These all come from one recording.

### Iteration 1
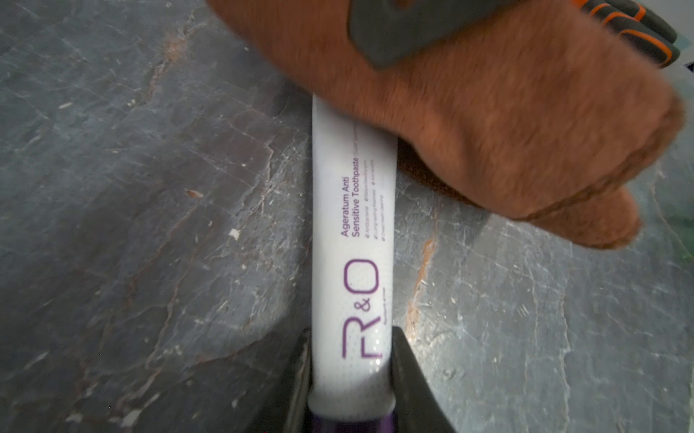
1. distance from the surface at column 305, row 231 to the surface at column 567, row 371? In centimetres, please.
14.4
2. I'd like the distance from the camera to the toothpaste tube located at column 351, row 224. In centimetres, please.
8.8
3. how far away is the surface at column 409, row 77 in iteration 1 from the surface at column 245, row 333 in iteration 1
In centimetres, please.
10.2

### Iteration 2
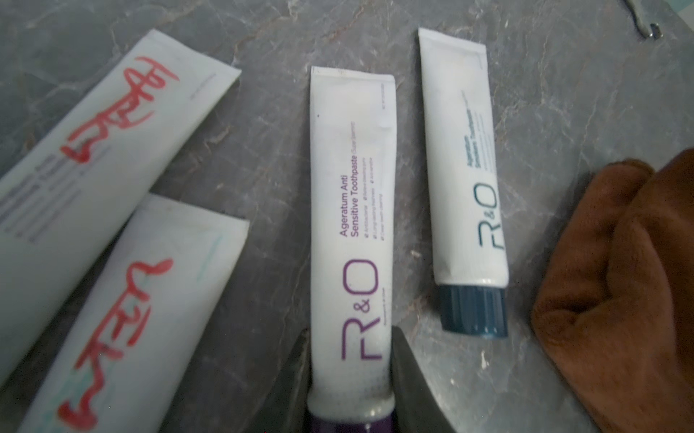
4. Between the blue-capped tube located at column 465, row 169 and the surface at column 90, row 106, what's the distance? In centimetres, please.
16.2
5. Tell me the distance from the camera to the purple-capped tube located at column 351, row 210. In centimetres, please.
10.9
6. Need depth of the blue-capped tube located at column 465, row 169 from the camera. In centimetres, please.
11.7

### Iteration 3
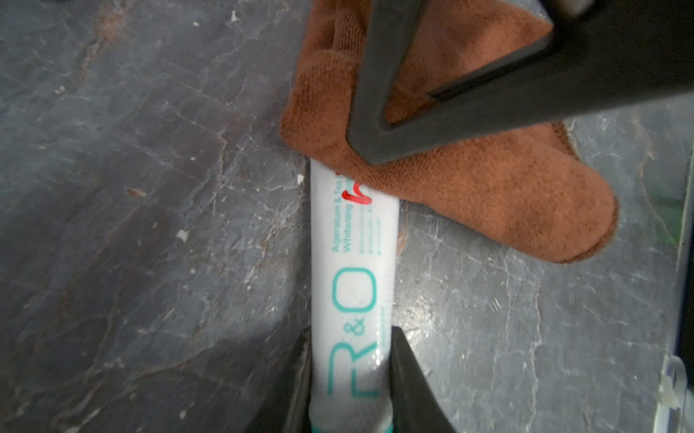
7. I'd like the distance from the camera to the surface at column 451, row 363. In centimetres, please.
10.8
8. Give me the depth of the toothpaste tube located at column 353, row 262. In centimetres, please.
8.5
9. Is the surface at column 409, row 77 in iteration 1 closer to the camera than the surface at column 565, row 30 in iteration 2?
Yep
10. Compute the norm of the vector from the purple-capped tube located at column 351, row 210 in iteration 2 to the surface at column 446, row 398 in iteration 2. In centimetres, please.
9.1
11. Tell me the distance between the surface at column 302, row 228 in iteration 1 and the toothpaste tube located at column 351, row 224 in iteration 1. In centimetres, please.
3.2
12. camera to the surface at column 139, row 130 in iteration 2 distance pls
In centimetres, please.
9.7
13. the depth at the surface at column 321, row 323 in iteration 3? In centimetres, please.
8.1
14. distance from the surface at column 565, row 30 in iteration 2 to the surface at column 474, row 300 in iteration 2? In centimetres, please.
21.4
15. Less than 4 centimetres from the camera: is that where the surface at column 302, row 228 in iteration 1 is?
Nope
